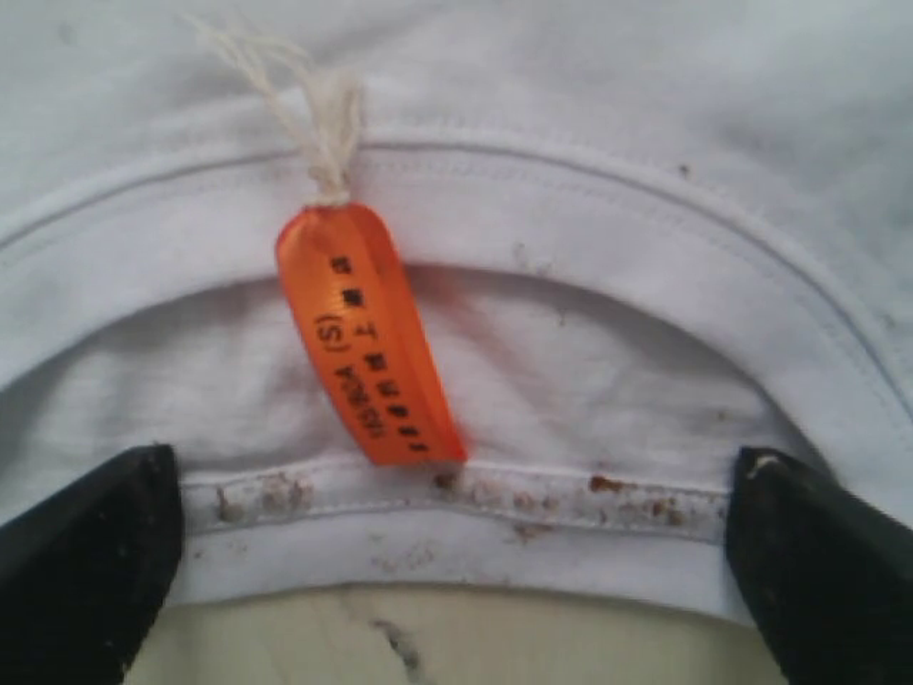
- Quick one: is the gripper right or left of the thin dark crack in the frame?
- Right.
- Would you say my fingertips are to the right of the narrow orange neck tag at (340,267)? Write 1 for yes and 0 for no.
- 1
- Up or down: which image direction moves the gripper toward the narrow orange neck tag?
- Up.
